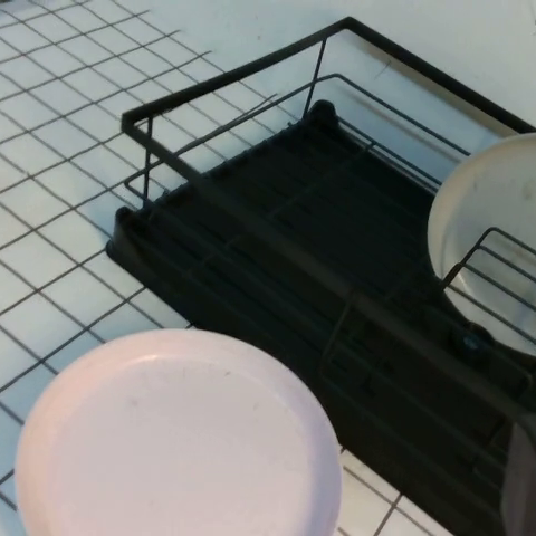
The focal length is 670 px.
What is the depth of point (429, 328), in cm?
58.5
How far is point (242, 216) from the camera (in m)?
0.461
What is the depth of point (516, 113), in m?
0.695
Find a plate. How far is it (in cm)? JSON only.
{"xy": [173, 430], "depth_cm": 44.3}
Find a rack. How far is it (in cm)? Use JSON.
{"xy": [250, 254], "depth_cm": 59.1}
